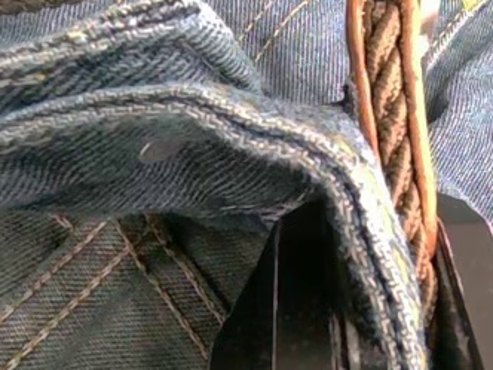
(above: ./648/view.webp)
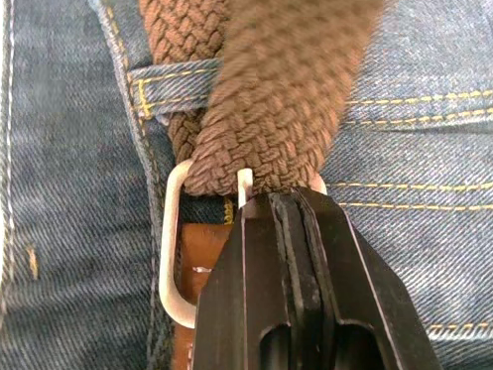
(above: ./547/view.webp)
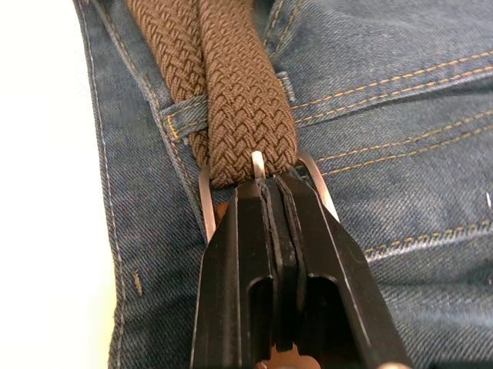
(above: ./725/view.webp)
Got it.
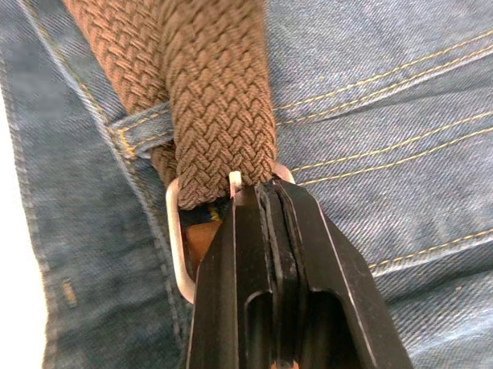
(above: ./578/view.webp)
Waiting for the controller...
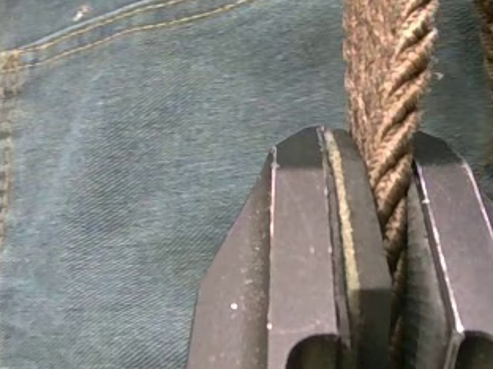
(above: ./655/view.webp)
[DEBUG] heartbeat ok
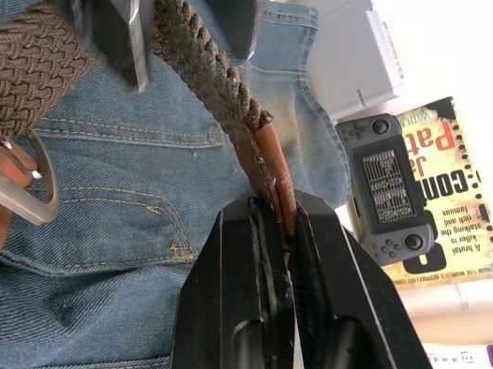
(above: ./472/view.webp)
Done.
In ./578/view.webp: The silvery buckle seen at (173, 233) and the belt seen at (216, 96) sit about 0.040 m from each other.
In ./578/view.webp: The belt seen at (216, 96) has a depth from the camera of 0.083 m.
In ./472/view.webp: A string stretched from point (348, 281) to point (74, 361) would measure 0.145 m.
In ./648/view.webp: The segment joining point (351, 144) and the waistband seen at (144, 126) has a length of 0.025 m.
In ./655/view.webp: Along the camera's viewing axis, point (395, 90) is 0.074 m out.
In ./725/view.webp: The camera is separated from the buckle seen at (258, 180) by 0.086 m.
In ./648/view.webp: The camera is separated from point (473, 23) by 0.144 m.
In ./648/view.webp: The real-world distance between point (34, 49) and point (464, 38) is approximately 0.107 m.
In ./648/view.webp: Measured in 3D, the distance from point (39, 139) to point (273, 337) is 0.036 m.
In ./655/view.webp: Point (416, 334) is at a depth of 0.067 m.
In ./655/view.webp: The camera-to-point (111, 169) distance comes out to 0.203 m.
